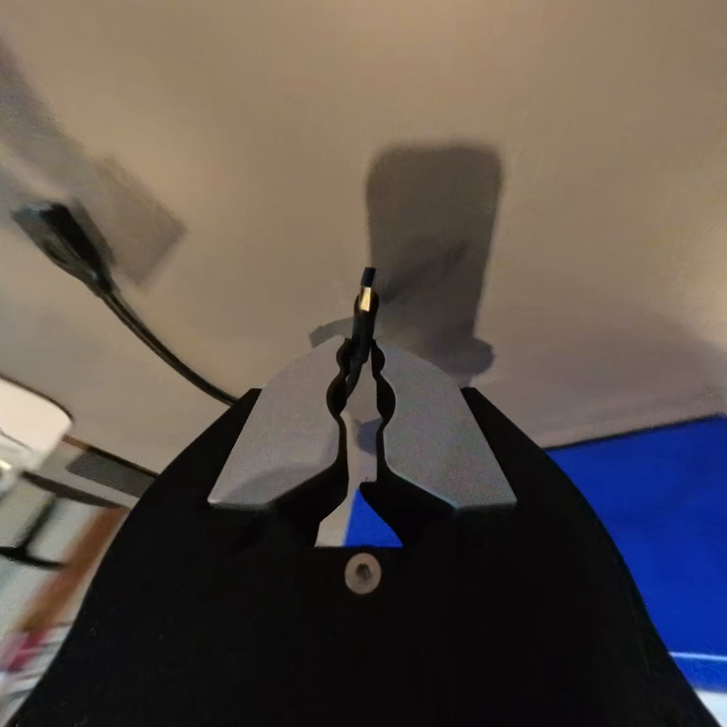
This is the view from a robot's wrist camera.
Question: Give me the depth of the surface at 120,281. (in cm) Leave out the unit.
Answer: 15.3

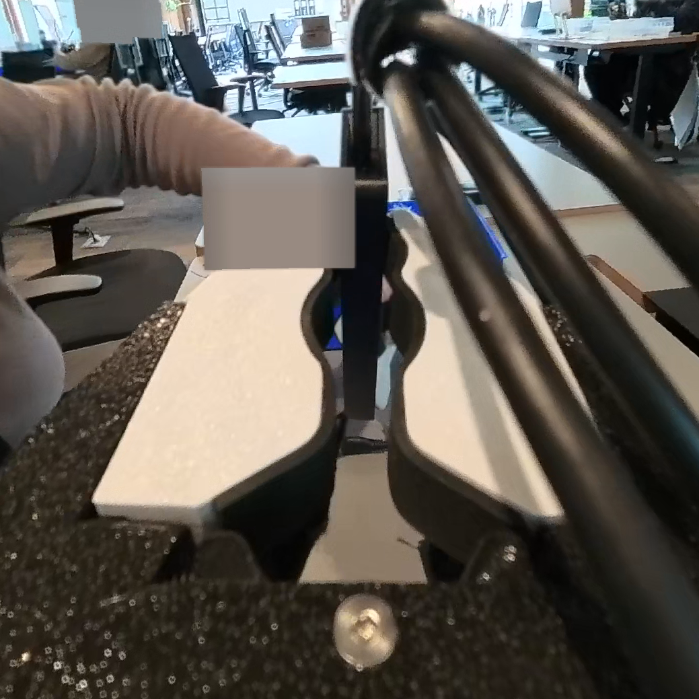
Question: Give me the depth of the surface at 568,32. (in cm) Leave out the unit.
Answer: 342.4

